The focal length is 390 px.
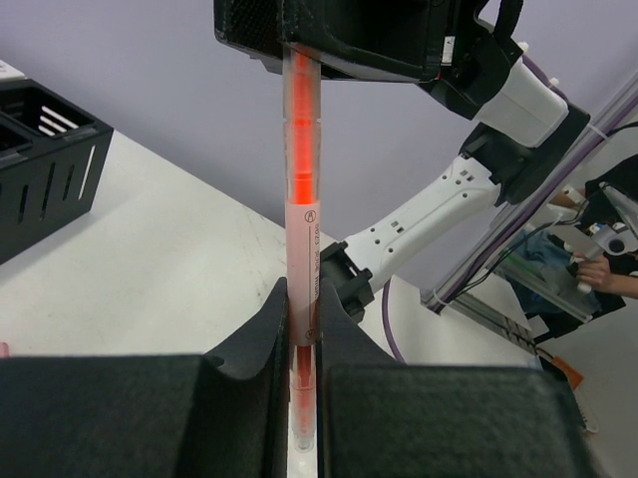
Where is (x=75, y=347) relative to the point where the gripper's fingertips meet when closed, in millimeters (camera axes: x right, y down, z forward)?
(-235, 78, 226)

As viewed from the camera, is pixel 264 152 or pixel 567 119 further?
pixel 264 152

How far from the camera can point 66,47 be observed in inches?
26.90

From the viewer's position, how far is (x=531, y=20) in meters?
0.57

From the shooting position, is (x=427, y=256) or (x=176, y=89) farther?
(x=427, y=256)

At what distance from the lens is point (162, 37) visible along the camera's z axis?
2.141 ft

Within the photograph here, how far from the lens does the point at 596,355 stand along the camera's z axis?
2281 millimetres

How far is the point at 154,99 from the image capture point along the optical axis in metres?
0.70

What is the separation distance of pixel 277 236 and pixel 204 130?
239mm

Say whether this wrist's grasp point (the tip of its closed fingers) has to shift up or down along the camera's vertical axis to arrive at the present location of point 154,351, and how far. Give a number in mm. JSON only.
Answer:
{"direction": "down", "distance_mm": 93}

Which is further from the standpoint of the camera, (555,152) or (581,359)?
(581,359)

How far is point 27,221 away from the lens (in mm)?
397

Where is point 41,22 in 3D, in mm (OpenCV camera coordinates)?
(-494, -383, 671)

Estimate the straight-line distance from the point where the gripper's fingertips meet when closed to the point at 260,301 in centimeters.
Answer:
42.4

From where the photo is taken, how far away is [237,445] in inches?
2.21

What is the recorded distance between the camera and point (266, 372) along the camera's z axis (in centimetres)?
7.9

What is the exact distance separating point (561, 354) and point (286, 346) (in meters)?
2.90

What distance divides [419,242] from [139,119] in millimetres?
581

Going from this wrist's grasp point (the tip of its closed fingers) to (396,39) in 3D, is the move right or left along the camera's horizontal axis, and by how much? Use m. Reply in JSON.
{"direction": "right", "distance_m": 0.032}

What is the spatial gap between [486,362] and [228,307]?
1.718ft

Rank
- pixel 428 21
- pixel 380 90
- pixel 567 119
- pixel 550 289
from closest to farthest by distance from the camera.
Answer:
pixel 428 21 < pixel 567 119 < pixel 380 90 < pixel 550 289

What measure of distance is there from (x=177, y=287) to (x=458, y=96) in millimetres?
400

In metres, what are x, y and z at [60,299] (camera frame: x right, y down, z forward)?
(-0.278, 0.060, 0.403)

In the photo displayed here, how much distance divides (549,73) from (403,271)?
426 mm

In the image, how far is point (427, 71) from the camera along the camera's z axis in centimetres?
13.6

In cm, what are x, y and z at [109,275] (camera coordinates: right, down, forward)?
(-25.6, 4.0, 45.7)

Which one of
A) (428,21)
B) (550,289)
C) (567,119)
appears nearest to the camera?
(428,21)
